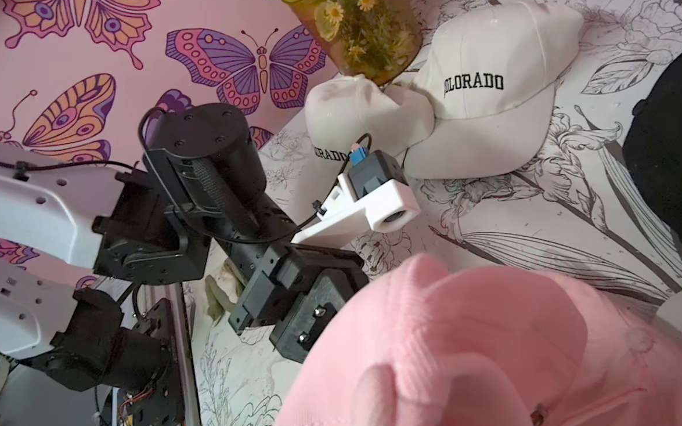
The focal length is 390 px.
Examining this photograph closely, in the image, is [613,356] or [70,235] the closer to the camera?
[613,356]

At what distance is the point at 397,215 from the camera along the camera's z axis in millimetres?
269

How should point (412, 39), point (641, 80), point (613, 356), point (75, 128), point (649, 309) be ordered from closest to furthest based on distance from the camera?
point (613, 356) → point (649, 309) → point (641, 80) → point (412, 39) → point (75, 128)

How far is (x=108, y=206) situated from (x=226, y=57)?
469mm

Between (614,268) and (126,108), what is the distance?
0.727 m

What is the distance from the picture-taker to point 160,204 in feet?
1.102

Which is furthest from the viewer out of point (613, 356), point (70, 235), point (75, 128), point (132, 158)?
point (132, 158)

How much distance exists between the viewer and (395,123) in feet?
1.450

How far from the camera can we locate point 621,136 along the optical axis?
1.106ft

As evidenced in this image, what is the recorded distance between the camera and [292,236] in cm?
31.2

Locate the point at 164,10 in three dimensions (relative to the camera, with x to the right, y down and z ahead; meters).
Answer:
(-0.271, -0.297, 0.645)

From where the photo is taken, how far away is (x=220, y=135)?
0.280 m

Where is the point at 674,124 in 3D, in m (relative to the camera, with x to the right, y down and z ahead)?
(0.249, -0.061, 0.259)

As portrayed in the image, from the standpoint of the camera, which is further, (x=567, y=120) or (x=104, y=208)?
(x=567, y=120)

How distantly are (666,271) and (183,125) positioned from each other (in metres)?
0.368

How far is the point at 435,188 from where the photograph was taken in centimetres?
44.2

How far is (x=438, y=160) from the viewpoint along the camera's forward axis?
1.417ft

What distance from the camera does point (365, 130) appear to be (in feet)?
1.474

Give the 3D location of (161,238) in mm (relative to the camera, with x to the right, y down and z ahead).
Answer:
(-134, 18, 322)

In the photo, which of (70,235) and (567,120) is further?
(567,120)

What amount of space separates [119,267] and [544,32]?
0.422 metres

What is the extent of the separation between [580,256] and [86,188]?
391 millimetres

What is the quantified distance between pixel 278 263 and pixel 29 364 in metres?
0.359
